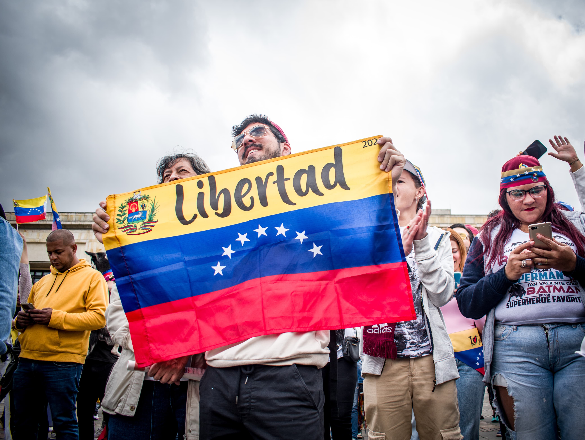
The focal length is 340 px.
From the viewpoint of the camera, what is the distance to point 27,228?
21297 mm

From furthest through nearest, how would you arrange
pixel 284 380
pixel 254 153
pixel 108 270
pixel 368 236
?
1. pixel 108 270
2. pixel 254 153
3. pixel 368 236
4. pixel 284 380

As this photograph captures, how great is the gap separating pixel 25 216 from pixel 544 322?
14.2 meters

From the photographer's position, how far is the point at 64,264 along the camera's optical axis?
13.8 ft

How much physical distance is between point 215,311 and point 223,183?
2.84 feet

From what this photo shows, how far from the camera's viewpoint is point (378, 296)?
2049 millimetres

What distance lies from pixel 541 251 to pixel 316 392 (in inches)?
61.1

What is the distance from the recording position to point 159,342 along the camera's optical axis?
213 cm

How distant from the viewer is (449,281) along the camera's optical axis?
7.90 feet

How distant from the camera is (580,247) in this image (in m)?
2.33

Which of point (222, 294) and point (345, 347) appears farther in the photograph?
point (345, 347)

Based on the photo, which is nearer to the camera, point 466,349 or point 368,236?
point 368,236

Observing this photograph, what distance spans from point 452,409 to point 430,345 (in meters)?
0.41

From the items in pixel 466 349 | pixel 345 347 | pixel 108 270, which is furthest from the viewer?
pixel 108 270

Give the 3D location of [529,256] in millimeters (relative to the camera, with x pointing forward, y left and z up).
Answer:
(2084, -1451, -224)

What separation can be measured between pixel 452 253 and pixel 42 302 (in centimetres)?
484

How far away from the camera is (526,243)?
2078 mm

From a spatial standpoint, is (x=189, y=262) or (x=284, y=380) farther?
(x=189, y=262)

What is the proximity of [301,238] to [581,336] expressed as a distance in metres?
1.83

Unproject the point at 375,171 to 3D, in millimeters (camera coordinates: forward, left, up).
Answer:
(2189, -536, 312)

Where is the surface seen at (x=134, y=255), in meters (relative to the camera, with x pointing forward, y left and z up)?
(2.28, 1.05, -0.24)

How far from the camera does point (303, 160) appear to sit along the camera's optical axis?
231 centimetres

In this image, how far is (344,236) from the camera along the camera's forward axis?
84.0 inches
